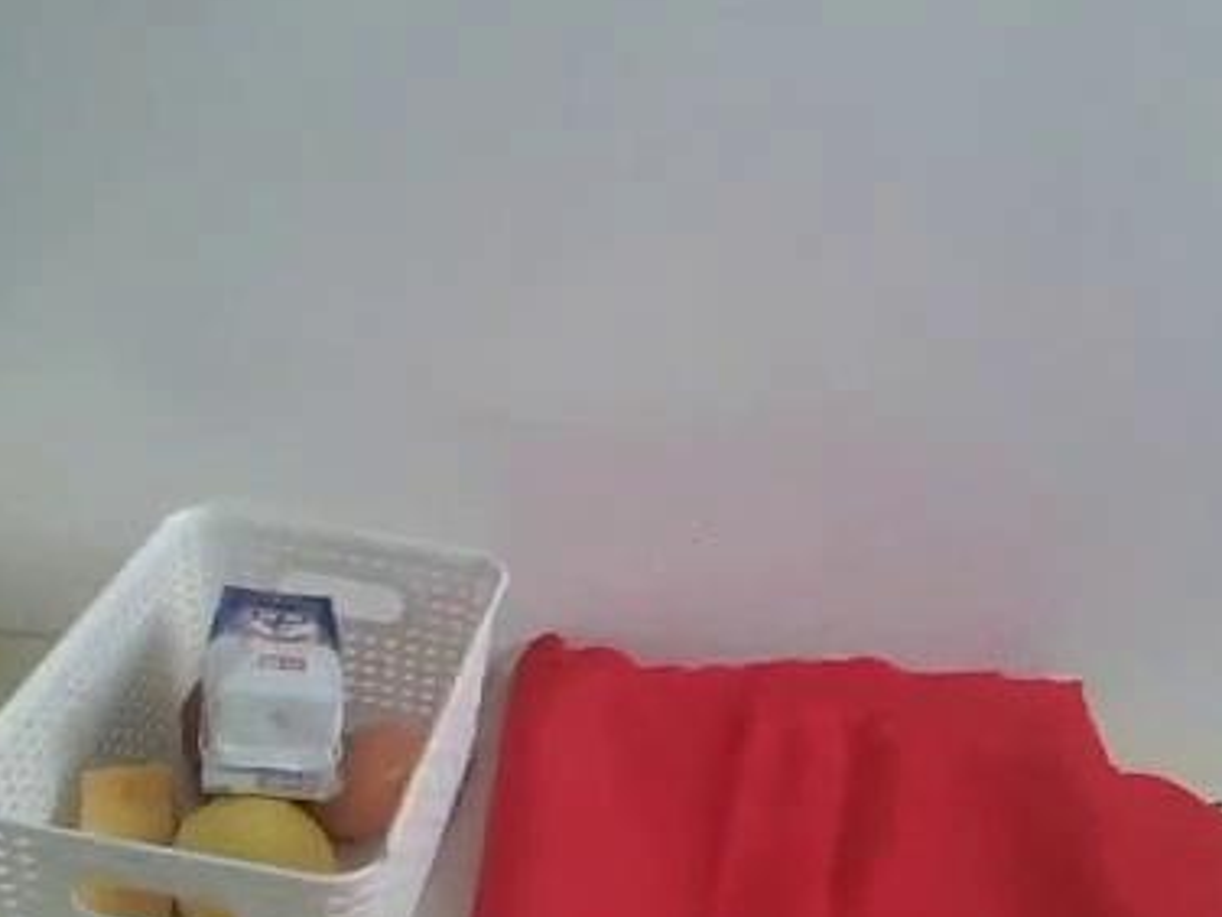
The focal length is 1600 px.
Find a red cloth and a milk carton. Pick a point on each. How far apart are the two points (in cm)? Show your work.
Red cloth: at (940, 899), depth ≈ 62.4 cm
Milk carton: at (268, 687), depth ≈ 56.8 cm
Offset across the image ≈ 26.3 cm
Depth offset = 62.4 - 56.8 = 5.6 cm
Straight-line distance = √(offset across the image² + depth offset²) = √(26.3² + 5.6²) = 26.9 cm
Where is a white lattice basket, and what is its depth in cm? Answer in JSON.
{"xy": [222, 866], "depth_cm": 49.8}
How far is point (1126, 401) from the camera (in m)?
0.669
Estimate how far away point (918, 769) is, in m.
0.684
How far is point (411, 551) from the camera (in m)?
0.672
